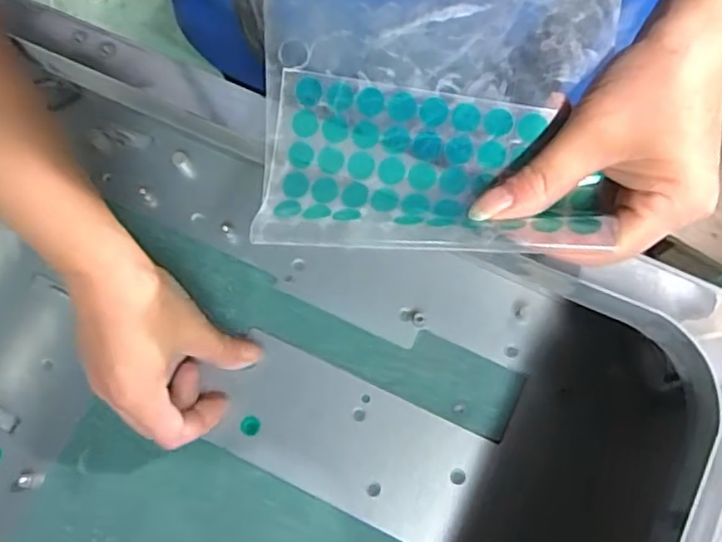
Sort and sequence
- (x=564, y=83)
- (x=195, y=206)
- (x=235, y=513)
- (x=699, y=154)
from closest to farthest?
(x=699, y=154), (x=564, y=83), (x=235, y=513), (x=195, y=206)

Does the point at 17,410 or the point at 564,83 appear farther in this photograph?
the point at 17,410

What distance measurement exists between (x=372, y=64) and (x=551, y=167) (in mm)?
81

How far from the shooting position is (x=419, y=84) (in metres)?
0.251

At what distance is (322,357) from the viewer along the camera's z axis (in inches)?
15.06

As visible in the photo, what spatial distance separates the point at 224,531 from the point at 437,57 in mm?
276

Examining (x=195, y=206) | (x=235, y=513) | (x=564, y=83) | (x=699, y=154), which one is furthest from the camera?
(x=195, y=206)

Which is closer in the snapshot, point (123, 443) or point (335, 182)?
point (335, 182)

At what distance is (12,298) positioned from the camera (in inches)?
15.48

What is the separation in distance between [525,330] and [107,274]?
237mm

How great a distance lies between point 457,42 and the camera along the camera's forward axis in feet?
0.803

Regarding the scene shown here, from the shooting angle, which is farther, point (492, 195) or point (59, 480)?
point (59, 480)

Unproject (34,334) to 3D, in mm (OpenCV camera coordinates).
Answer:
(-200, 39, 385)

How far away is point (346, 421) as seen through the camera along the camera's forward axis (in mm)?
372

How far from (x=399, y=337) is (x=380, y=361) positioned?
19 mm

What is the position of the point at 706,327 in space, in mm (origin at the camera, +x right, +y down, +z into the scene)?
(149, 24, 270)

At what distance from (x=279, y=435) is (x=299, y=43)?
0.223 meters

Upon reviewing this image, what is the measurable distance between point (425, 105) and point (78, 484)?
0.968ft

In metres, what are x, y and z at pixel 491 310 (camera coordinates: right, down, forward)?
(0.080, 0.024, 0.384)

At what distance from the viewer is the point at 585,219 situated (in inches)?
9.07

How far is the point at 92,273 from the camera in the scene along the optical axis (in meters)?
0.299

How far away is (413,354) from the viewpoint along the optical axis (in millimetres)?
381

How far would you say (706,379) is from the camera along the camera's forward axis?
0.789 feet
